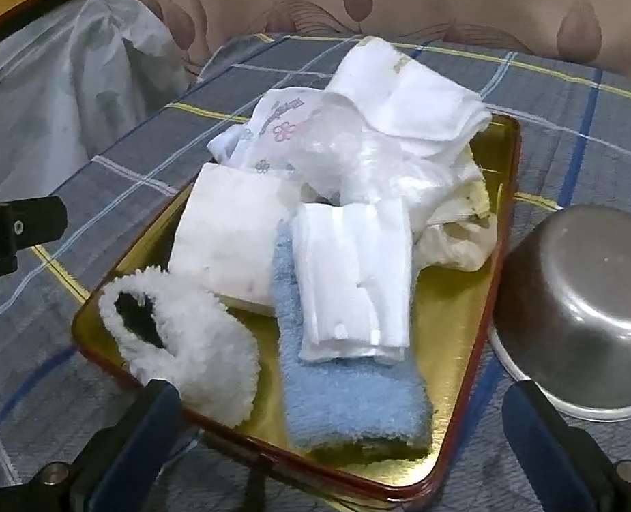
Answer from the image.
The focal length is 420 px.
Estimate how far from the lens pixel 176,129 is. Report lengths in centimeters. Return JSON.
Answer:
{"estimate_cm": 40}
Give the depth of pixel 406,177 relative to the camera. Report lengths in centimeters. Return JSON.
Answer:
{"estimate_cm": 17}
hey which is further back, pixel 565,65 or pixel 98,78
Return JSON.
Answer:
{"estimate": "pixel 98,78"}
